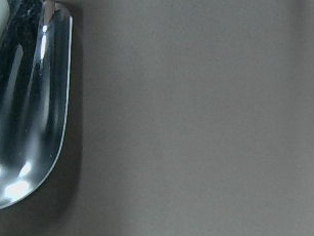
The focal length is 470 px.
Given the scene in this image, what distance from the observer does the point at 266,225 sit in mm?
320

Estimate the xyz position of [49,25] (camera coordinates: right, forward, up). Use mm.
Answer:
(-70, 326, 61)

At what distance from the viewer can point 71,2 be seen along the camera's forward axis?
339 mm

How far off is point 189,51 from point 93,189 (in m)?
0.116

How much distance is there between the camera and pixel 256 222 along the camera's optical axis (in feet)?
1.054

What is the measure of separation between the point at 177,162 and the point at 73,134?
2.94 inches

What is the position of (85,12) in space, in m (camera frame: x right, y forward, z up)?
(-0.048, 0.338, 0.072)

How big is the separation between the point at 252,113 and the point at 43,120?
13.9 centimetres

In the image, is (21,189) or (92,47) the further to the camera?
(92,47)

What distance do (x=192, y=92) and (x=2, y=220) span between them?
159 millimetres

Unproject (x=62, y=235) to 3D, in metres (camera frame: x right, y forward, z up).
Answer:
(-0.066, 0.335, -0.082)

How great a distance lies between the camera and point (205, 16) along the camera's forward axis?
329 mm

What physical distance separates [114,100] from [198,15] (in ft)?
0.267

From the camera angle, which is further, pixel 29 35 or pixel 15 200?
pixel 29 35

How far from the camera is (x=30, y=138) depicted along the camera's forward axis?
1.023 ft

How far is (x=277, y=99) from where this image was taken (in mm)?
322

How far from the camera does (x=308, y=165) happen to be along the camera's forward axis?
0.318 m

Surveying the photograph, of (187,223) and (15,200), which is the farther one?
(187,223)

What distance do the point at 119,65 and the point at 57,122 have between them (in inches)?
2.27

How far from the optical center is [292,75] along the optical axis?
0.321 meters

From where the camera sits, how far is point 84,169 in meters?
0.335
